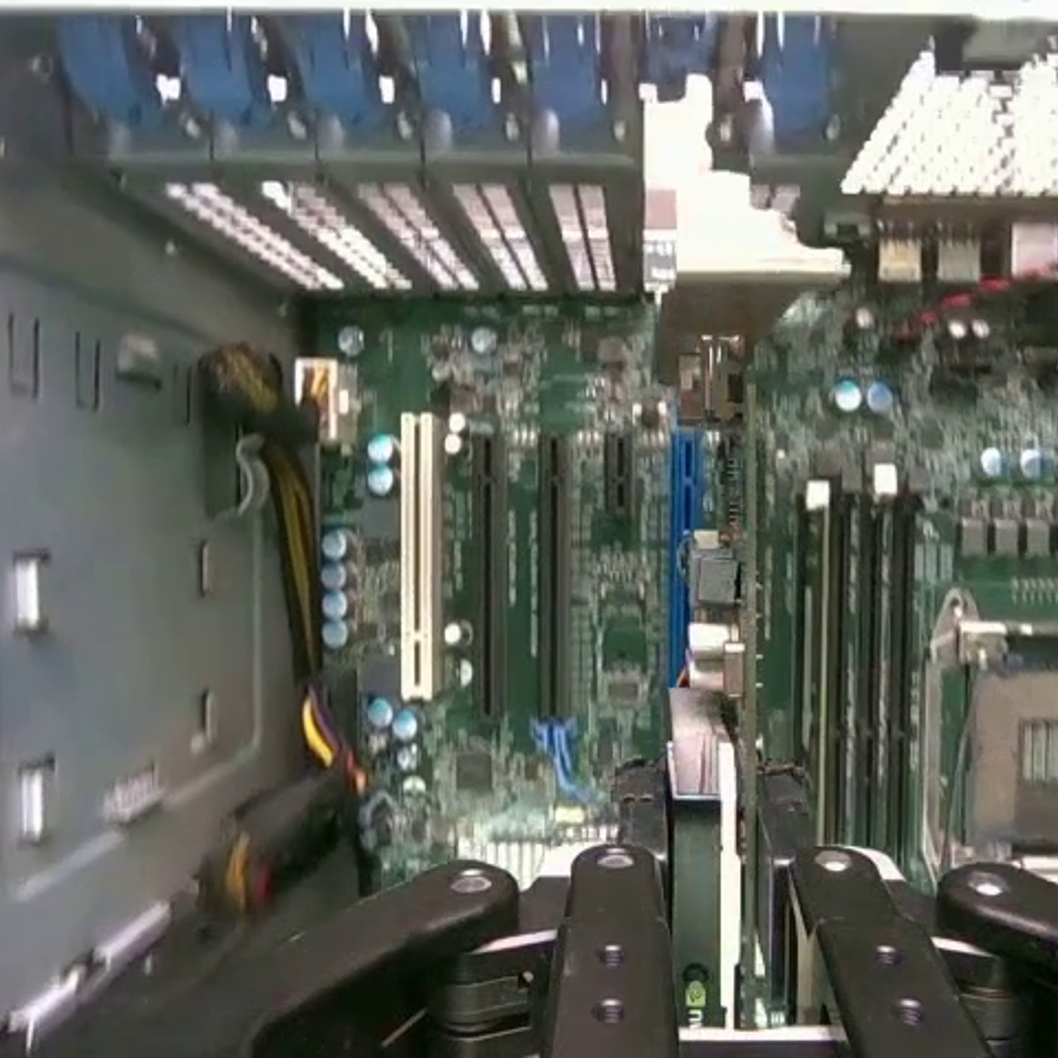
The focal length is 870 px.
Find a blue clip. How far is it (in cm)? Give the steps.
Pixel: (109, 67)
Opposite edges: (72, 82), (148, 60)
Apparent size = √((148 - 72)² + (82 - 60)²) = 79 px
Real size ≈ 1.4 cm
Depth = focal length × real size / apparent size = 870 × 1.4 / 79 = 15.4 cm
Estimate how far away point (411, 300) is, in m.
0.27
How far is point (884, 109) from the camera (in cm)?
18.0
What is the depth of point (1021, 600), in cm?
27.6
